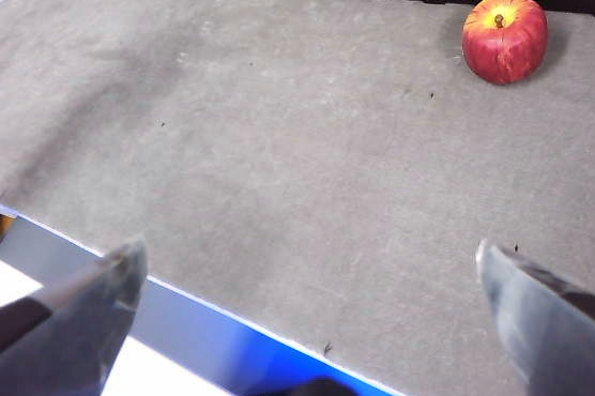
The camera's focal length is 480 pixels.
**Question:** Which horizontal and vertical shift centers the end effector on the apple?
**Answer:** Right 0.153 meters and up 0.028 meters

**Question:** Quick check: fingertips to the apple, along the approach axis, how far?
**Answer:** About 0.290 meters

